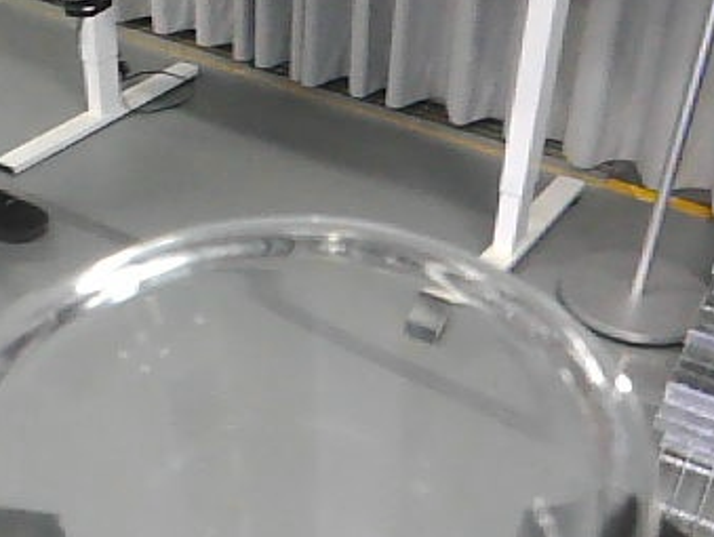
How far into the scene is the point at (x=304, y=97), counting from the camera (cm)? Close to 261.3 centimetres.
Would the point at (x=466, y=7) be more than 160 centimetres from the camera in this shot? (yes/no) Yes
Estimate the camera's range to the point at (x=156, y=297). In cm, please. Depth: 11.7 centimetres.
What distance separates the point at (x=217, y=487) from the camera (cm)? About 13.1 centimetres.
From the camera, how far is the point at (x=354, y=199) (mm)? 2199 millimetres.
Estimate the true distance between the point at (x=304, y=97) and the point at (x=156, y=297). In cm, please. The distance is about 253.5 centimetres.
